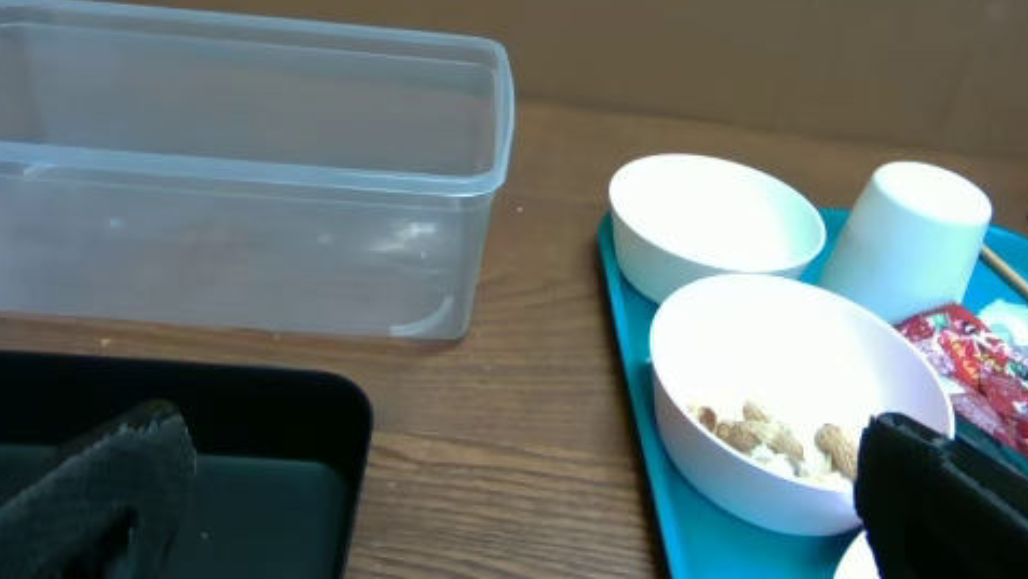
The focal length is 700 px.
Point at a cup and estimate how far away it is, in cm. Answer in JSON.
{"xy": [901, 262], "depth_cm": 35.2}
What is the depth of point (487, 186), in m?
0.29
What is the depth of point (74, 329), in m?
0.33
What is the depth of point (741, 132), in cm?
60.9
